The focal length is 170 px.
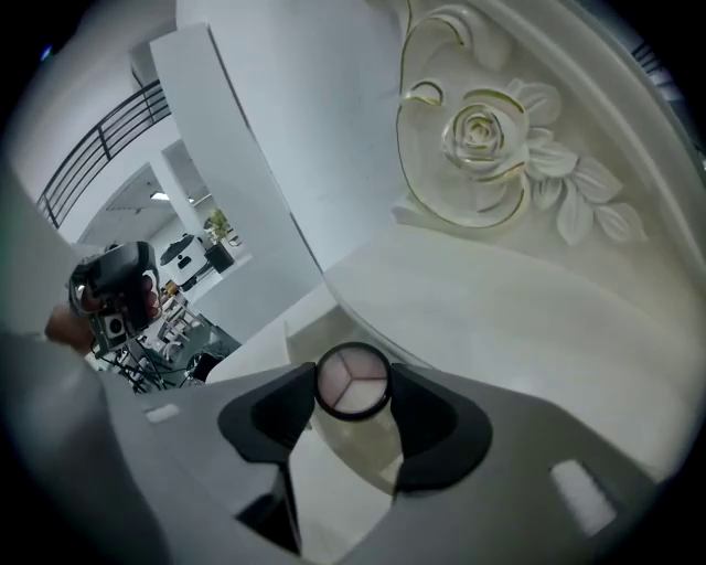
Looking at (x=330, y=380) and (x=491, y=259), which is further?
(x=491, y=259)

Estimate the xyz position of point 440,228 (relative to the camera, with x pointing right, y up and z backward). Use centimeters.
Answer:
(9.1, 5.2, -15.5)

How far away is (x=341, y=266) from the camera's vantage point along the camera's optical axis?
193 mm

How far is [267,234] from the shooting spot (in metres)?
0.67

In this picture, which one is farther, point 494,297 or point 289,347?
point 289,347

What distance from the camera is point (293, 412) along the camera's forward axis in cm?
7.8

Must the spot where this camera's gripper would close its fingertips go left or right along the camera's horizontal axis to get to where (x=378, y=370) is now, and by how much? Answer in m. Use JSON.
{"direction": "right", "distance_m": 0.024}

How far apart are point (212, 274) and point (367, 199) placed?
34.75 inches

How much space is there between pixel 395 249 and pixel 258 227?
0.67 metres

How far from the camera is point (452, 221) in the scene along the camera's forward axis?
0.14 m

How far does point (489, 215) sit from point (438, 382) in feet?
0.43

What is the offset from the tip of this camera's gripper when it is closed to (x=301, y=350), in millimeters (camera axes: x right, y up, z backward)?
(-39, -11, -35)

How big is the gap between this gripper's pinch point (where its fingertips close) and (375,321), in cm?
3.7

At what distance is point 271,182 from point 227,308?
2.008 feet

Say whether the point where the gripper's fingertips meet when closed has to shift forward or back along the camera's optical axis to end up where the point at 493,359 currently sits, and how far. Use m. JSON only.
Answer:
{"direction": "back", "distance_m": 0.035}

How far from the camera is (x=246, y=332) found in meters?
0.80

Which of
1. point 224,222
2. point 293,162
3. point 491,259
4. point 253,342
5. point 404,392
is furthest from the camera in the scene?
point 224,222

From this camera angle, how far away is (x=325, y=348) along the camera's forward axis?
14.5 cm

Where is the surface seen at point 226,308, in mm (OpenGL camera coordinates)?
(-605, -137, -687)

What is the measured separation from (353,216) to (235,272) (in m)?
0.62

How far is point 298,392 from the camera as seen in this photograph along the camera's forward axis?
3.29 inches

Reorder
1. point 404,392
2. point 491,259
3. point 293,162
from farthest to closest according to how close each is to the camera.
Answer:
point 293,162 → point 491,259 → point 404,392

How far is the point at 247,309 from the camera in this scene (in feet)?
2.47

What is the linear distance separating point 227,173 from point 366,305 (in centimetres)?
73.4

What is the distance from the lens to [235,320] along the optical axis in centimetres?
73.8

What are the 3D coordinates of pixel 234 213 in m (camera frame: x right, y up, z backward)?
(-0.471, 0.267, -0.559)

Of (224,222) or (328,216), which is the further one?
(224,222)
